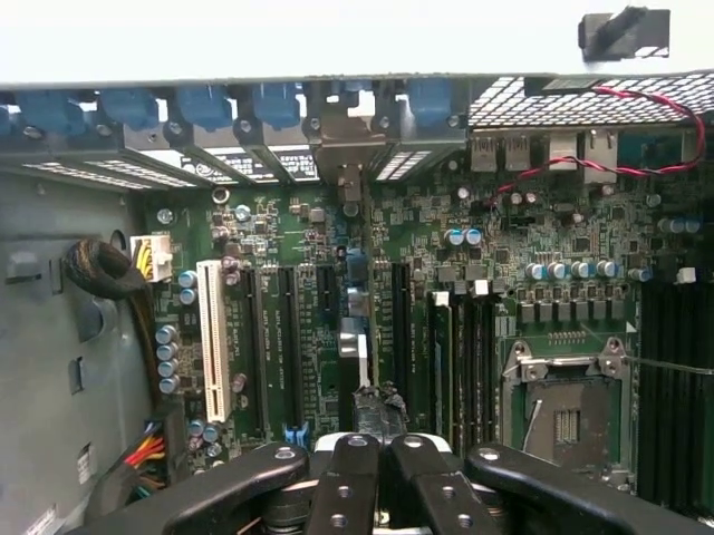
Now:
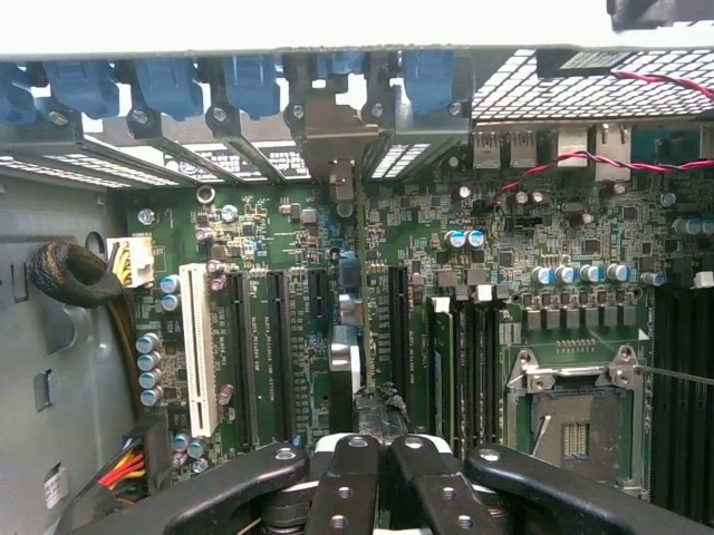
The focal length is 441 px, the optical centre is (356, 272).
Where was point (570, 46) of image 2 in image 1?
[546, 74]
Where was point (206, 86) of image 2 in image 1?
[234, 101]
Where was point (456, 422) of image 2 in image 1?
[455, 410]
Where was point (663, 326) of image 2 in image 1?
[649, 319]
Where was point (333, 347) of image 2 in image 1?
[341, 336]
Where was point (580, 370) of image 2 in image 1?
[571, 360]
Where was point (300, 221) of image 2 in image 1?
[309, 220]
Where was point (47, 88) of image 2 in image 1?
[94, 103]
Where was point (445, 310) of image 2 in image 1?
[445, 303]
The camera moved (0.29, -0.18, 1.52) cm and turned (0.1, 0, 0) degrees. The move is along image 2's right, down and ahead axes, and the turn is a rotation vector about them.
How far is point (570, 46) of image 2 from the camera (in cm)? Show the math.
Same point in image 1: (546, 74)
Lens distortion: small
Corrected for the turn = (546, 74) rotated by (-0.1, 0, 0) degrees = (546, 75)
Parallax in y = 75 − 46 = 29 px
Pixels from centre = 75 − 272 = -197 px
Depth = (focal length × move down − pixels from centre × move ahead) ÷ parallax = (441 × (-0.18) − (-197) × 1.52) ÷ 29 = (-79.38 − (-299.44)) ÷ 29 = 220.06 ÷ 29 = 7.6 cm
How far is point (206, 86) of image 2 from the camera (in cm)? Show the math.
Same point in image 1: (234, 101)
Lens distortion: small
Corrected for the turn = (234, 101) rotated by (-0.1, 0, 0) degrees = (234, 102)
Parallax in x = 234 − 206 = 28 px
Pixels from centre = 234 − 356 = -122 px
Depth = (focal length × move right − pixels from centre × move ahead) ÷ parallax = (441 × 0.29 − (-122) × 1.52) ÷ 28 = (127.89 − (-185.44)) ÷ 28 = 313.33 ÷ 28 = 11.2 cm
